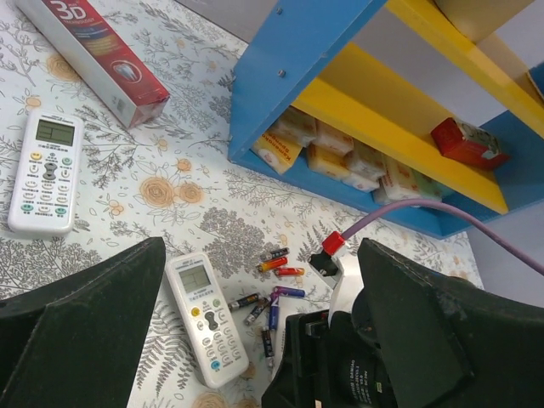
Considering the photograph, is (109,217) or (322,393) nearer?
(322,393)

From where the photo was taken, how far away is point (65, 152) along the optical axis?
32.3 centimetres

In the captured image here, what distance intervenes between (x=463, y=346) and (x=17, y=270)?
0.33 metres

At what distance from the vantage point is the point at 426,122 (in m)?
0.55

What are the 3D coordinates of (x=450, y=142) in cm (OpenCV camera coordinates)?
(28.9, -10.1, 51.7)

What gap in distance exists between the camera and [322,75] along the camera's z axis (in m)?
0.42

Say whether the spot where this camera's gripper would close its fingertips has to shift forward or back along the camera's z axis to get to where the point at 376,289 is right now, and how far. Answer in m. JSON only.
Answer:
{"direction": "back", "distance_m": 0.021}

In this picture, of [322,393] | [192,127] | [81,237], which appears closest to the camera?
[322,393]

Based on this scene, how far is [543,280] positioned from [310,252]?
55.9 centimetres

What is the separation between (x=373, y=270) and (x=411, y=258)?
1.782 feet

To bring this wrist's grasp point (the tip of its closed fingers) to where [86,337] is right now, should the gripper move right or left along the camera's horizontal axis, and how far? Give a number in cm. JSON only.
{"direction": "left", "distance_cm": 4.5}

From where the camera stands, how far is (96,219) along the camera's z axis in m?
0.33

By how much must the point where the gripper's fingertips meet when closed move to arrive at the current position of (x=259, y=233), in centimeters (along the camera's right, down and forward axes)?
(-0.6, 1.7, 29.4)

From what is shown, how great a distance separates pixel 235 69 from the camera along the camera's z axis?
1.807ft

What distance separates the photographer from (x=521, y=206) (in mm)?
588

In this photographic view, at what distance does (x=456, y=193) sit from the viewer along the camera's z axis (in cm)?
68.2

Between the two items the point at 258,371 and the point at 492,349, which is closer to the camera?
the point at 492,349

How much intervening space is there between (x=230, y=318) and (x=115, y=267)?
0.847 feet

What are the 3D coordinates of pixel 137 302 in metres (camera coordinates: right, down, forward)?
(-0.046, 0.034, 0.120)

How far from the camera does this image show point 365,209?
0.59 metres

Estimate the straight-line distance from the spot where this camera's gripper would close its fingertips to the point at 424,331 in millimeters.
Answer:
76

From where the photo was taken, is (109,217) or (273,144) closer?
(109,217)

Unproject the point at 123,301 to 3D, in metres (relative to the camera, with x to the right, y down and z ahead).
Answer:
(-0.046, 0.031, 0.108)

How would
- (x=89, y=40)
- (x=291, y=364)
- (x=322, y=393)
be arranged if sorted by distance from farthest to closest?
1. (x=89, y=40)
2. (x=291, y=364)
3. (x=322, y=393)

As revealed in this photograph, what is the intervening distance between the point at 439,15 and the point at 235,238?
1.080 ft

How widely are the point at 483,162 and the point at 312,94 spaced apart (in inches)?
15.34

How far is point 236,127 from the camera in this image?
1.546 ft
